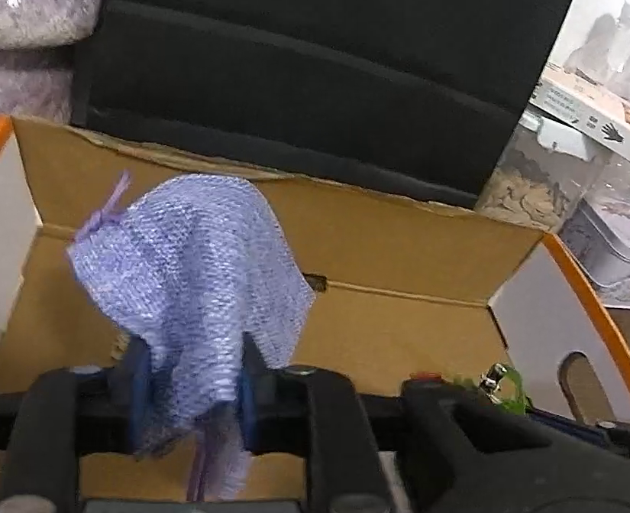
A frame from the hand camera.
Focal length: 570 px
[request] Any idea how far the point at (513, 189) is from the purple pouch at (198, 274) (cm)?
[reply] Approx. 31.2 cm
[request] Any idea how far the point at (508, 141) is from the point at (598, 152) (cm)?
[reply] Approx. 8.3 cm
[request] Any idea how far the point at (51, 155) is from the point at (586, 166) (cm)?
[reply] Approx. 35.7 cm
